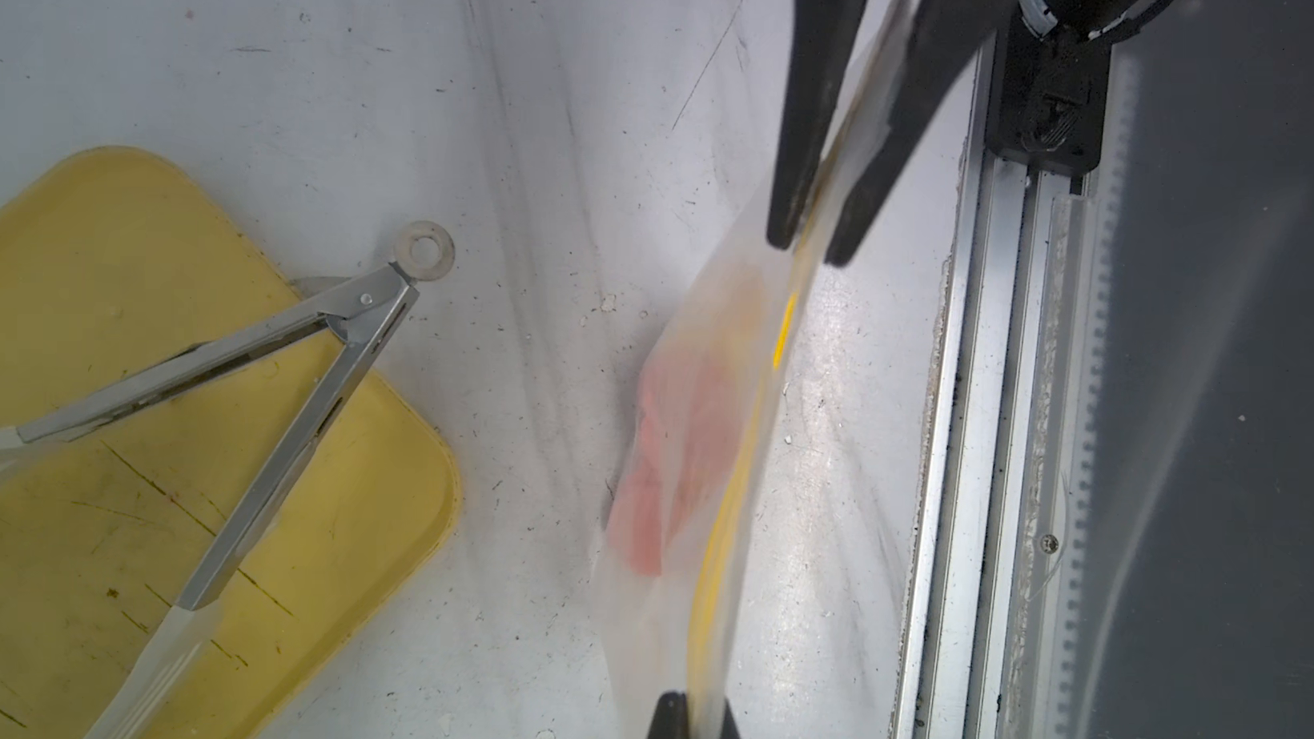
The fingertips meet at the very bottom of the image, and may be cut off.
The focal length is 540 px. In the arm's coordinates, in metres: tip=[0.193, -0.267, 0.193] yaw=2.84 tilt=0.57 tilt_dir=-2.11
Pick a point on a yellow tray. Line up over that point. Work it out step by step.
Yellow tray: pixel (110, 268)
Going straight down, the gripper lands at: (627, 553)
Offset right in the image: about -0.224 m
Offset up in the image: about 0.120 m
Image right, in the arm's axes = (cos(yaw), sin(yaw)) = (cos(2.84), sin(2.84)) = (-0.955, 0.297)
Image up, in the arm's axes = (-sin(yaw), cos(yaw)) = (-0.297, -0.955)
Move = offset right * image right + offset up * image up = -0.224 * (-0.955, 0.297) + 0.120 * (-0.297, -0.955) = (0.178, -0.181) m
Goal = tip + move = (0.193, -0.267) + (0.178, -0.181) = (0.371, -0.448) m
Length of the move = sqrt(0.178^2 + (-0.181)^2) = 0.254 m
Already lined up (within 0.02 m)? 0.254 >= 0.02, so no
